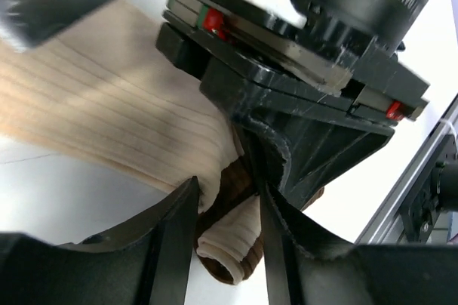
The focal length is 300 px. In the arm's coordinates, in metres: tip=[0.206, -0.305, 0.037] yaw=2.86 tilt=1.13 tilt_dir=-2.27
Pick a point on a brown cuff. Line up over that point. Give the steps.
Brown cuff: at (235, 189)
Where the gripper would land: (219, 186)
Gap right in the picture ≈ 0.020 m
Gap up in the picture ≈ -0.002 m
Picture right, in the arm's axes = (cos(yaw), sin(yaw)) = (cos(2.86), sin(2.86)) = (-0.961, 0.278)
Picture up, in the arm's axes = (-sin(yaw), cos(yaw)) = (-0.278, -0.961)
Move = gap right × picture right + gap up × picture up = 0.020 × (-0.961, 0.278) + (-0.002) × (-0.278, -0.961) = (-0.019, 0.007) m
Target = tip + move = (0.206, -0.305) + (-0.019, 0.007) = (0.187, -0.298) m
Length of the move = √((-0.019)² + 0.007²) = 0.02025 m
Lined up to begin with (within 0.02 m)? 0.02025 ≥ 0.02, so no
